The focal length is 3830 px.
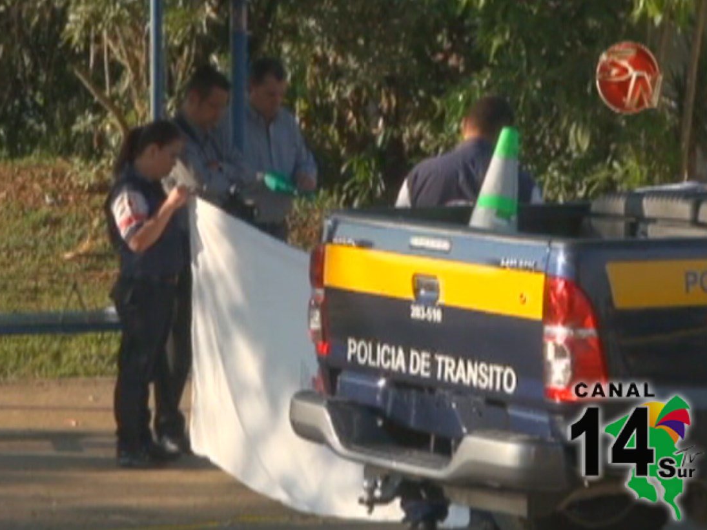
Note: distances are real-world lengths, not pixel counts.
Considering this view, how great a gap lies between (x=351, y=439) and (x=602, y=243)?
1.91 meters

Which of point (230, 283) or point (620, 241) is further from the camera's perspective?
point (230, 283)

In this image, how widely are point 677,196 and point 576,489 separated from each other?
264 centimetres

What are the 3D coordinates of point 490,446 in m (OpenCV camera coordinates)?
(0.48, 0.63, 13.34)

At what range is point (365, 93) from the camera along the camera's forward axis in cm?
3200

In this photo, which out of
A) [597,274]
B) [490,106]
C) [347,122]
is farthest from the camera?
[347,122]

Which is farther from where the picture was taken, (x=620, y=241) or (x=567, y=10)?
(x=567, y=10)

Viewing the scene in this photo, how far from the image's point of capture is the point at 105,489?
18110 mm

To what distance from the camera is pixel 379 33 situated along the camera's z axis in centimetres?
2966

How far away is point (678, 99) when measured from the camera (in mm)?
29920

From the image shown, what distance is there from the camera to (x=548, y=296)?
13164 millimetres

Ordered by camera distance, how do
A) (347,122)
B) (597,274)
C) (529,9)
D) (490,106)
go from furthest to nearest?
(347,122) → (529,9) → (490,106) → (597,274)

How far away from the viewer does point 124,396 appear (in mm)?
18469

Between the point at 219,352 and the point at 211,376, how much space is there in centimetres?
20

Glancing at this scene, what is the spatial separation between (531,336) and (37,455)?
6400 mm

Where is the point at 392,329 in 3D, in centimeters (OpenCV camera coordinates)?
(15, 25, 1459)

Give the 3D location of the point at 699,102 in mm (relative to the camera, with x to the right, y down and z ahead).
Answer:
(2726, -1277, 30170)

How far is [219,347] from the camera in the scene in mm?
18407

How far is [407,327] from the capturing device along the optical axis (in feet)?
47.4

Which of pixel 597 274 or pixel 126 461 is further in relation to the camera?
pixel 126 461

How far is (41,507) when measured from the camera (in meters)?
17.5

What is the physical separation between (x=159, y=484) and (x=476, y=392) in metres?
4.62

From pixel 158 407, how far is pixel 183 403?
8.26 ft
